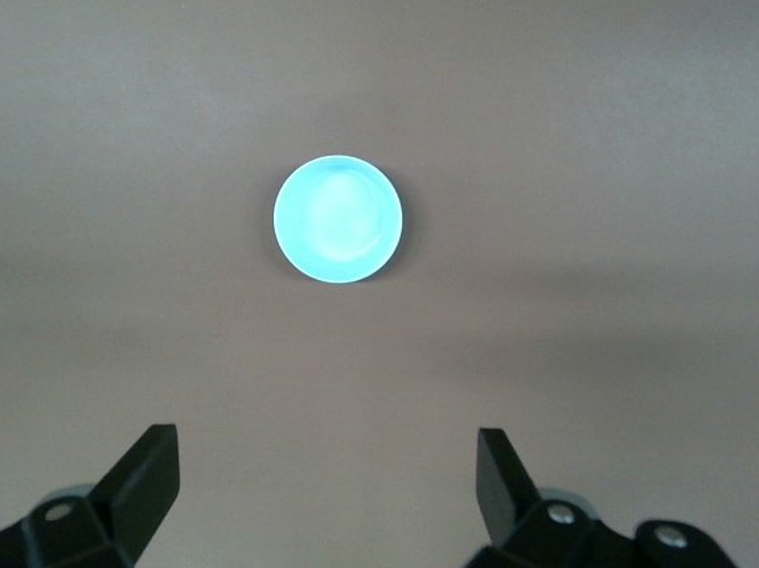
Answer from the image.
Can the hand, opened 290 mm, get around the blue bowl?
Yes

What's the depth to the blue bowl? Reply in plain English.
Roughly 510 mm from the viewpoint.

